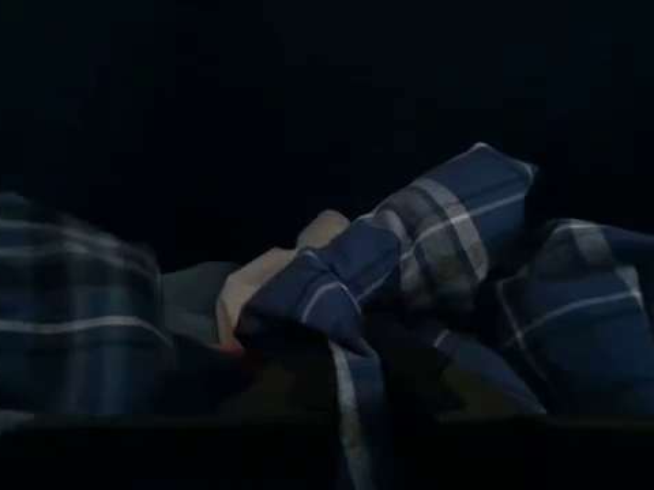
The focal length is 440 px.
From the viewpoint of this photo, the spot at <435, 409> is 6 cm away.
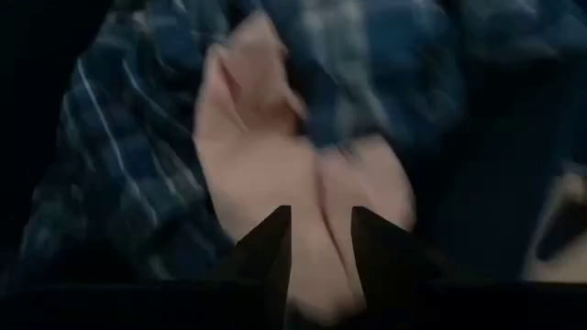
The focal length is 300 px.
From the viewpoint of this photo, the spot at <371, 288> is 9 cm away.
